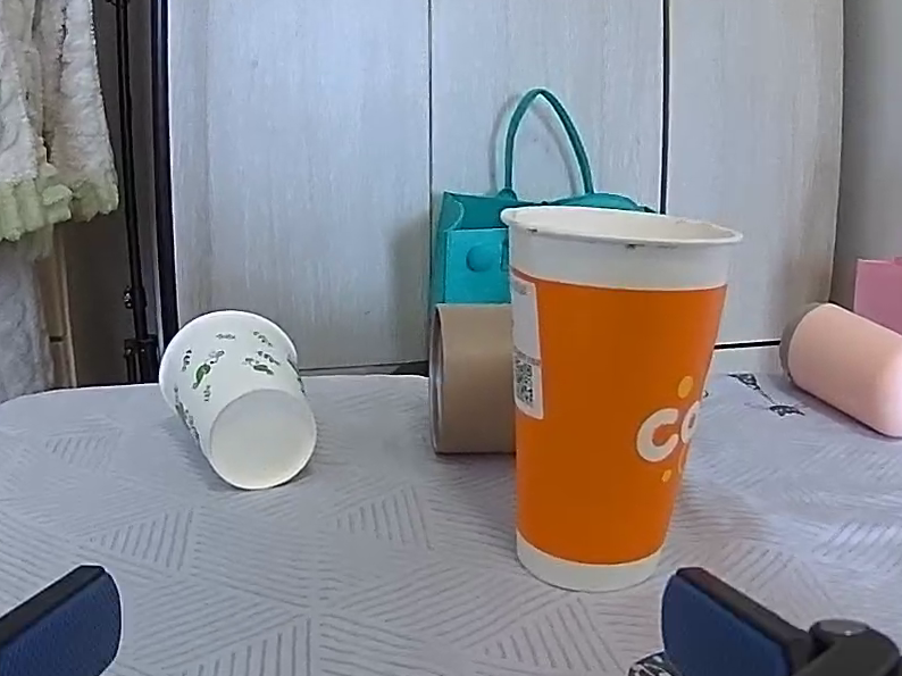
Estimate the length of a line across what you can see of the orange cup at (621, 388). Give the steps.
Physical size ≈ 14.6 cm
Edge pixels: (621, 210), (621, 586)
Size in pixels = 586 - 210 = 376 px
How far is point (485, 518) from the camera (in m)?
0.36
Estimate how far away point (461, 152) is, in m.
1.11
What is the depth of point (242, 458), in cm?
38.3
